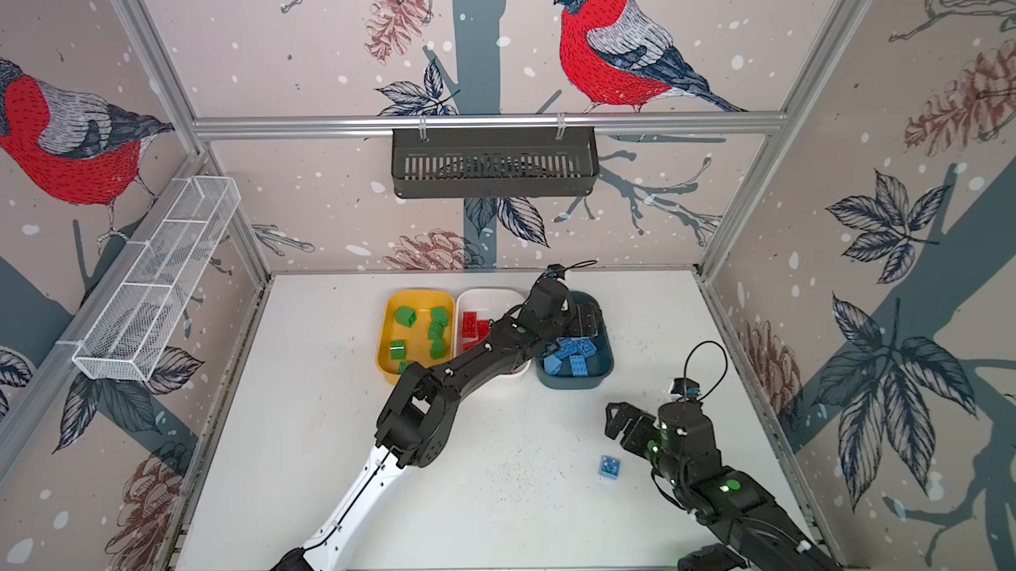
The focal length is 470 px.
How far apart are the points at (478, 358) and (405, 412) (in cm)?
14.1
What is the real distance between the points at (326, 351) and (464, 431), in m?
0.38
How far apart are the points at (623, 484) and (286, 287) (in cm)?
92.5
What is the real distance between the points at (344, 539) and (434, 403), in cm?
22.9
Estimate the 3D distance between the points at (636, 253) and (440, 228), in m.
0.53
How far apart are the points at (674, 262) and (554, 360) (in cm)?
51.6
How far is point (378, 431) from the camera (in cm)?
67.7
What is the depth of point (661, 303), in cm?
116.5
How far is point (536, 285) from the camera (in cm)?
82.2
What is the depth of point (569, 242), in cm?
121.8
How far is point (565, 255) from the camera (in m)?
1.25
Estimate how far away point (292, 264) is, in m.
1.26
